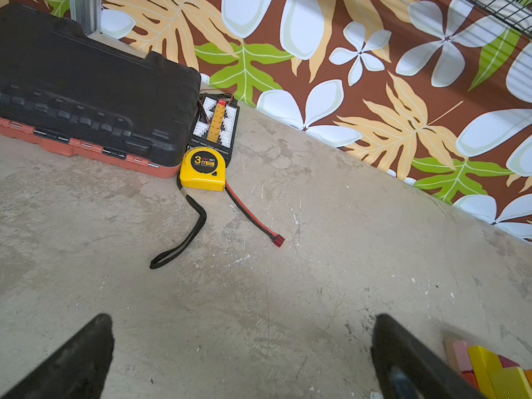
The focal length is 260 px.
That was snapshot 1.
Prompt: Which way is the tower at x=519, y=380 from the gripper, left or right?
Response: right

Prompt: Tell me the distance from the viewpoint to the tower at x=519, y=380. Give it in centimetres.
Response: about 25.3cm

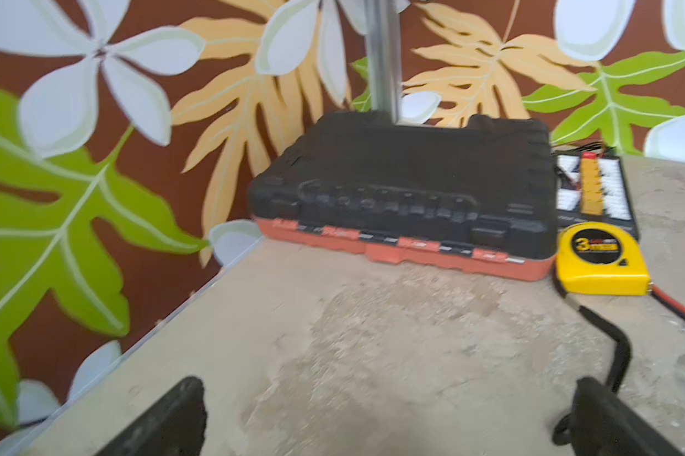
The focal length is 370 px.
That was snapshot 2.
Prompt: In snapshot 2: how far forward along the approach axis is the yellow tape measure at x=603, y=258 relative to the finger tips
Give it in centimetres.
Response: about 15.9cm

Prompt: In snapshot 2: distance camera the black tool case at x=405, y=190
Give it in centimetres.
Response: about 30.4cm

